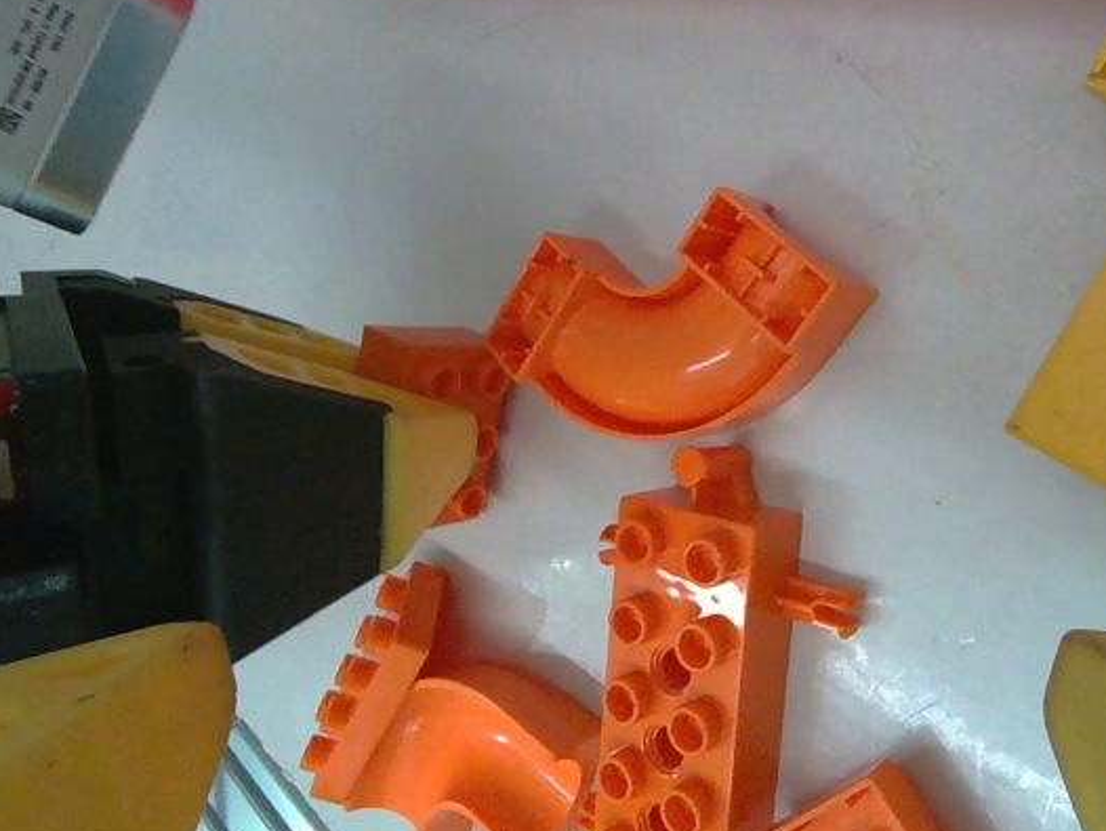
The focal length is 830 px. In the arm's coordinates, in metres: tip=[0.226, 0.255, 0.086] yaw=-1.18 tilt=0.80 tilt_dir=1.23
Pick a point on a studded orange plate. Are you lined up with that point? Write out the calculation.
Studded orange plate: pixel (686, 688)
Going straight down, the gripper lands at: (885, 565)
Error right in the picture: about -0.032 m
Error up in the picture: about -0.026 m
Picture right, in the arm's axes = (cos(yaw), sin(yaw)) = (cos(-1.18), sin(-1.18)) = (0.381, -0.925)
Picture up, in the arm's axes = (-sin(yaw), cos(yaw)) = (0.925, 0.381)
Move = error right * picture right + error up * picture up = -0.032 * (0.381, -0.925) + (-0.026) * (0.925, 0.381) = (-0.036, 0.020) m
New position = tip + move = (0.226, 0.255) + (-0.036, 0.020) = (0.190, 0.275) m
Length of the move = sqrt((-0.036)^2 + 0.020^2) = 0.041 m
Lined up (within 0.02 m)? 0.041 >= 0.02, so no
